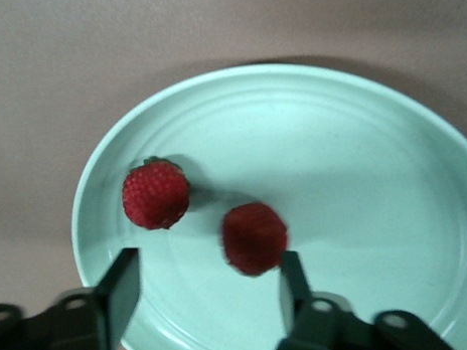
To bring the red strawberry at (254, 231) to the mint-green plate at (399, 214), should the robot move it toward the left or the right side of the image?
right
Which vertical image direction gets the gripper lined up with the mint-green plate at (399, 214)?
up
